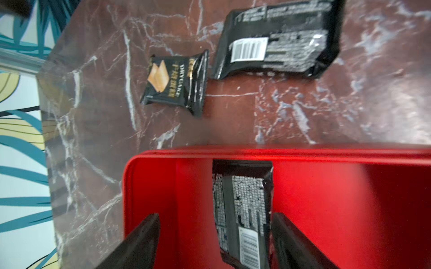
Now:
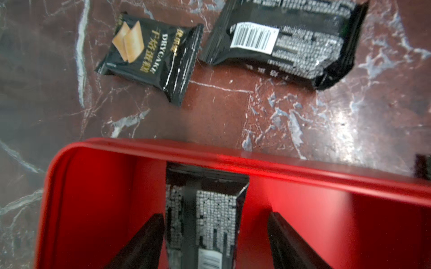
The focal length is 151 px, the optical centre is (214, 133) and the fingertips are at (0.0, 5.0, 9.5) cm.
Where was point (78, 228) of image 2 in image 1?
[144, 214]
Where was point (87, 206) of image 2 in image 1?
[147, 199]
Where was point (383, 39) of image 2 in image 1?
[378, 13]
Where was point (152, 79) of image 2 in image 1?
[178, 100]
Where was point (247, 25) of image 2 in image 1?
[241, 41]
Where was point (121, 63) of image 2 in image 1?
[155, 93]
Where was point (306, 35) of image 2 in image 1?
[291, 36]
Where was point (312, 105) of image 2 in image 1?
[314, 92]
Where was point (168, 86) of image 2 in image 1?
[189, 103]
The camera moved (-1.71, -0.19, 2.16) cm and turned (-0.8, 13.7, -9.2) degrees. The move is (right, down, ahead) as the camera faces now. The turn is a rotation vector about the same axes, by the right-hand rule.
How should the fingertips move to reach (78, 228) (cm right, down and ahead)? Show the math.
In image 1: (144, 214)
Lens distortion: small, but non-square pixels can throw off triangulation
Depth ≈ 8.4 cm
Right of the camera ≈ -7.6 cm
Down from the camera ≈ 4.9 cm
From the fingertips = (right, down, depth) − fingertips = (-7.6, 4.9, 8.4) − (0.0, 5.0, 9.5) = (-7.6, -0.1, -1.1) cm
Between the fingers? no
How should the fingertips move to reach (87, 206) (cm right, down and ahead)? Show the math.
In image 1: (147, 199)
Lens distortion: small, but non-square pixels can throw off triangulation
Depth ≈ 8.7 cm
Right of the camera ≈ -7.4 cm
Down from the camera ≈ 4.0 cm
From the fingertips = (right, down, depth) − fingertips = (-7.4, 4.0, 8.7) − (0.0, 5.0, 9.5) = (-7.4, -1.0, -0.8) cm
Between the fingers? no
